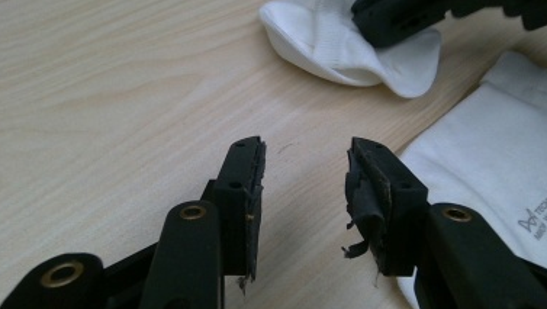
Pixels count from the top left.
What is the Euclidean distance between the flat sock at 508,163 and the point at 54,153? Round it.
21 centimeters

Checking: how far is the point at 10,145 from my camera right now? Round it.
13 centimeters

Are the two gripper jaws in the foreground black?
Yes, they are black.

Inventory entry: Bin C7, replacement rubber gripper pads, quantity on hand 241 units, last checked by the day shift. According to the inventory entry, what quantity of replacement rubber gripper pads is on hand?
The quantity on hand is 241 units.

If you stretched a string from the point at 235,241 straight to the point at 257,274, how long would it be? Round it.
5 centimeters

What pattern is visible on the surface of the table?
Wood grain

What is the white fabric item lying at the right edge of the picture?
A sock

